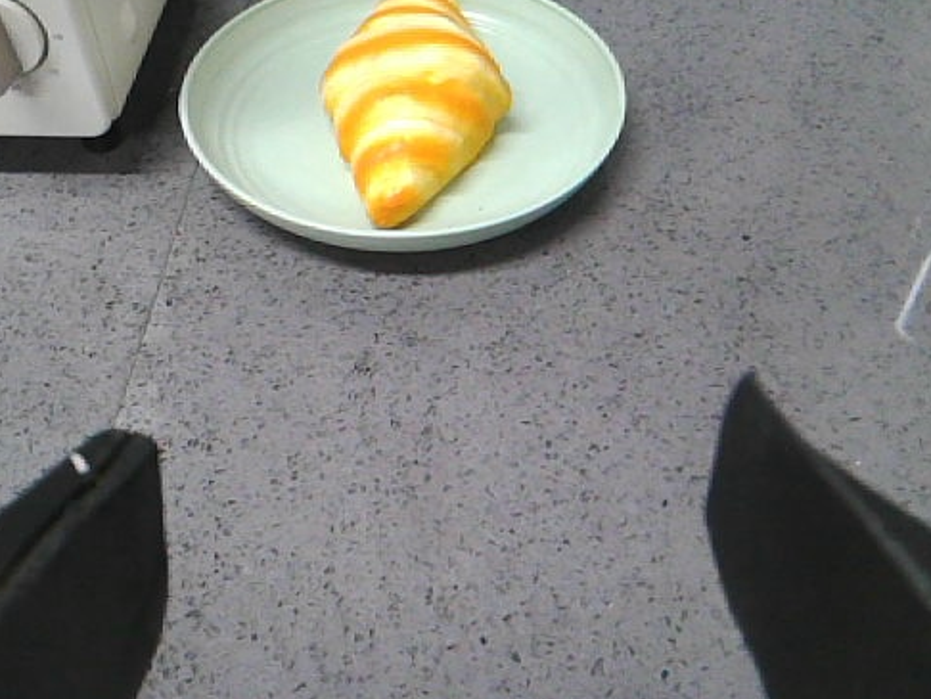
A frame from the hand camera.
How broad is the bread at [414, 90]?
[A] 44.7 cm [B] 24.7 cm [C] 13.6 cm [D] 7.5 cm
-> [D] 7.5 cm
